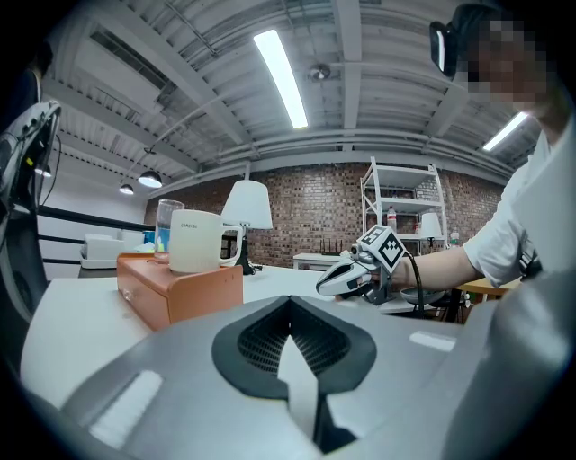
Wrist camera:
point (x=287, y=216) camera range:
2.42 m
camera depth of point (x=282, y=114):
1.89 m
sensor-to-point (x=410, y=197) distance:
1.81 m
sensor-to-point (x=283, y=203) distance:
2.47 m
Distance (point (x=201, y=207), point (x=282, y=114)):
2.77 m
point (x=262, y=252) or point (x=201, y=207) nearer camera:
Point (x=262, y=252)
